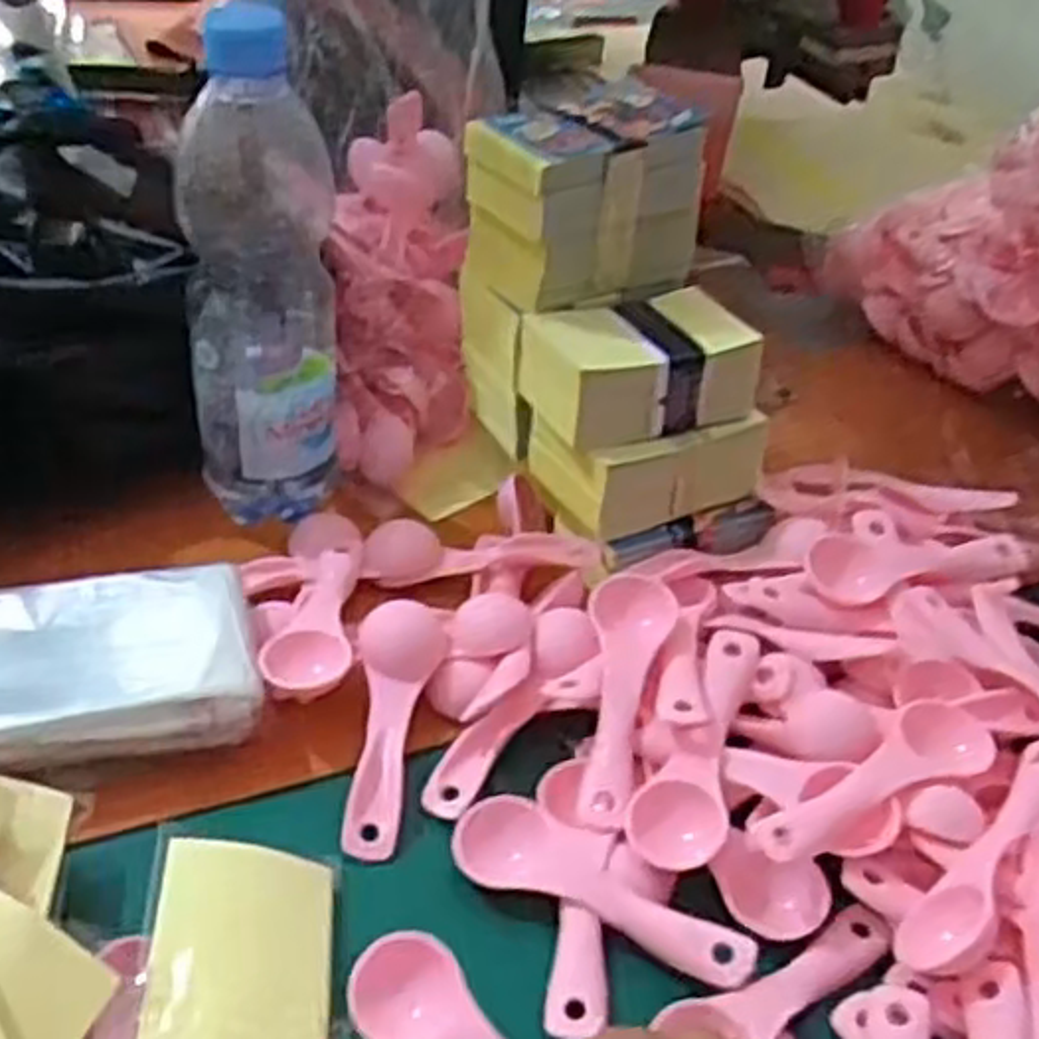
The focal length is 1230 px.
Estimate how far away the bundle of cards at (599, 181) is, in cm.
58.4
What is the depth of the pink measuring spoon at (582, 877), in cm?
44.8
